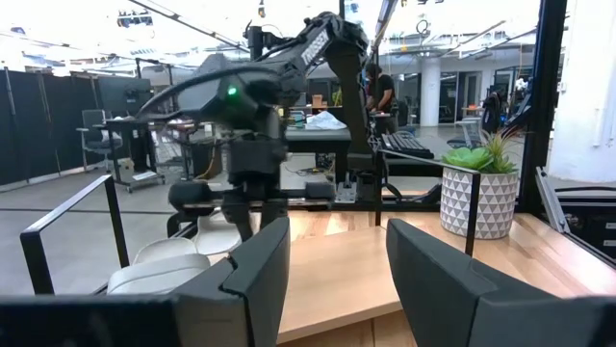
Prompt: Pixel x=21, y=137 from pixel x=362, y=327, distance? In mm, please.
Response: ~4541 mm

Prompt: From the camera, how far is pixel x=21, y=137? In mm, please.
Response: ~3423 mm

Prompt: Which is closer to where the photo was taken from, pixel x=306, y=54 or pixel x=102, y=134?
Response: pixel x=306, y=54

Prompt: Checking: how far is pixel x=362, y=327 from my camera right now? In mm, please.
Response: ~318 mm

Prompt: Less than 500 mm from the camera: is that where pixel x=526, y=194 is?
Response: no

Prompt: Would pixel x=415, y=280 be more than 200 mm from the camera in this shot?
Response: no

